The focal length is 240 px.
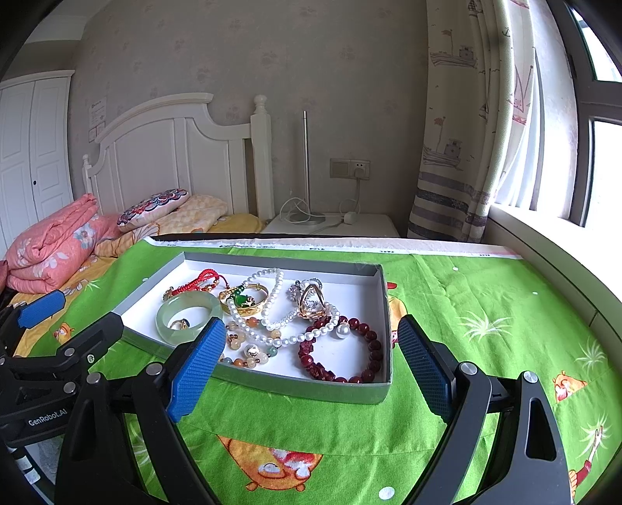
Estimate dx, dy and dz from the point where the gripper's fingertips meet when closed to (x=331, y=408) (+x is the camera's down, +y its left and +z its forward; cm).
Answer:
(7.8, -1.3, 2.5)

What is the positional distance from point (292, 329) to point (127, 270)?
32.7 centimetres

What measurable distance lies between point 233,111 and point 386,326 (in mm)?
1136

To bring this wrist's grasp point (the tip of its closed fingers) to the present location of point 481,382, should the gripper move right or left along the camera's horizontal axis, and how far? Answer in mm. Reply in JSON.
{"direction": "right", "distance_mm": 54}

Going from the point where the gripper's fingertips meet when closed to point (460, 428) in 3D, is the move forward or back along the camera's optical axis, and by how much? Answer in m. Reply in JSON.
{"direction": "back", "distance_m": 0.088}

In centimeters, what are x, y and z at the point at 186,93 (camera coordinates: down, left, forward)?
(-81.3, 62.9, 85.6)

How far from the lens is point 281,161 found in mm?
1027

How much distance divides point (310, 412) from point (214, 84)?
1.295 m

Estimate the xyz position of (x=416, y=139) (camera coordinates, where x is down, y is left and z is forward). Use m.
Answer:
(-0.525, -0.459, 0.902)

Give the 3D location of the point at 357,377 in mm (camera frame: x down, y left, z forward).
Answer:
(95, -35, 171)

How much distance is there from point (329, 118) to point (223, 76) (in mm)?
575

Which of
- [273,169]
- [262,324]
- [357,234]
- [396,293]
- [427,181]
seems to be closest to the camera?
[262,324]

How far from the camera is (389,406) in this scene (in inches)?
5.98

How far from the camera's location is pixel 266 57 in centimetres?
79.9

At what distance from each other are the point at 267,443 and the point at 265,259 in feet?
0.748

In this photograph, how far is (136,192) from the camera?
114.2cm

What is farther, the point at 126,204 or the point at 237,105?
the point at 126,204

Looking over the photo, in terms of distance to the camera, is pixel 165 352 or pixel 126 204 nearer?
pixel 165 352

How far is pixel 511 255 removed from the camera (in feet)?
1.206

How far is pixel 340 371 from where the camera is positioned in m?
0.185

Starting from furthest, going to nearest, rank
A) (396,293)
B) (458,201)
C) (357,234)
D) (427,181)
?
1. (357,234)
2. (427,181)
3. (458,201)
4. (396,293)

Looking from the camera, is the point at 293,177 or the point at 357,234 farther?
the point at 293,177

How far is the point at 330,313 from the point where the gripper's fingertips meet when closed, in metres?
0.112

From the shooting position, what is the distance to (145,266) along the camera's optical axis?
359 millimetres

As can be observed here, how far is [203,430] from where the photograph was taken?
13.0 centimetres

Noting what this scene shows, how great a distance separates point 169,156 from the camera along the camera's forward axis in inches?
40.45

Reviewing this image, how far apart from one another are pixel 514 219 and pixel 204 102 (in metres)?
1.293
